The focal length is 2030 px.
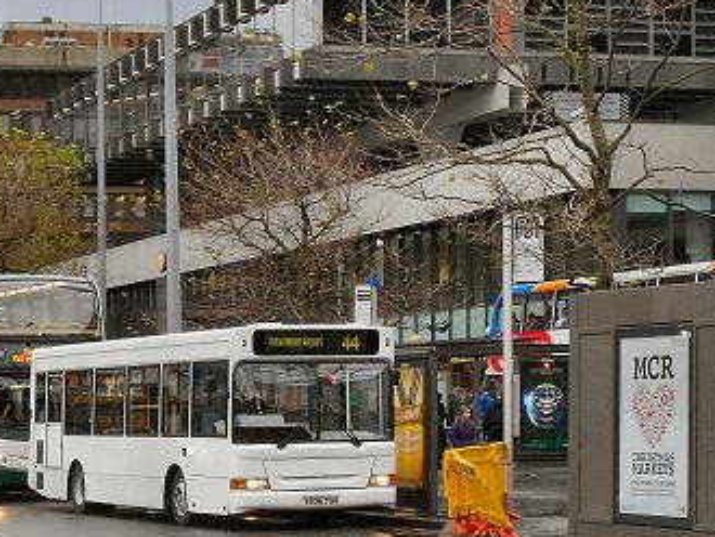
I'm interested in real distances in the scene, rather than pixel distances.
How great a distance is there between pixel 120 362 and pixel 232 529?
4205 mm

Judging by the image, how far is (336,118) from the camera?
6403 cm

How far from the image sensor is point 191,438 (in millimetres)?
28042

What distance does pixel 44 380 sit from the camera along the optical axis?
34.2 metres

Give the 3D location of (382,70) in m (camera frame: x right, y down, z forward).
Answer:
(0.70, -5.66, 58.21)

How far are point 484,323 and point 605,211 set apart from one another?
3083cm

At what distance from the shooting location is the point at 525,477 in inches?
1523

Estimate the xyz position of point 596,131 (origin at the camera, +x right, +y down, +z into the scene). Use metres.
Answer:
(2.79, -1.60, 23.91)

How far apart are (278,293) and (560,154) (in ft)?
24.2

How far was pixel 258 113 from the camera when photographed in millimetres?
62175

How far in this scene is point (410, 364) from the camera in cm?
2931

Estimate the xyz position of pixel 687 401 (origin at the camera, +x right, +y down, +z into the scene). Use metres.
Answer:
(3.21, 1.30, 19.94)

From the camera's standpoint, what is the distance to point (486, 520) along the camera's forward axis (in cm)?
2300

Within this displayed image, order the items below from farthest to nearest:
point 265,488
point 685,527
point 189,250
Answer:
1. point 189,250
2. point 265,488
3. point 685,527

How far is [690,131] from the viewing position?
51634 millimetres

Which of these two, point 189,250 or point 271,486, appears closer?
point 271,486

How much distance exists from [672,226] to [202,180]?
1221 cm

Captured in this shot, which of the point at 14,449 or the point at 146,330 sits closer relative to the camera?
the point at 14,449

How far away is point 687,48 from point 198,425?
134 ft

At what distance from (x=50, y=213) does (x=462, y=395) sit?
2040 cm

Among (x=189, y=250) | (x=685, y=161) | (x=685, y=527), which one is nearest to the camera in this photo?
(x=685, y=527)

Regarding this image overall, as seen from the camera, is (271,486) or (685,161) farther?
(685,161)

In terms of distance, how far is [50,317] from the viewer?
123 ft
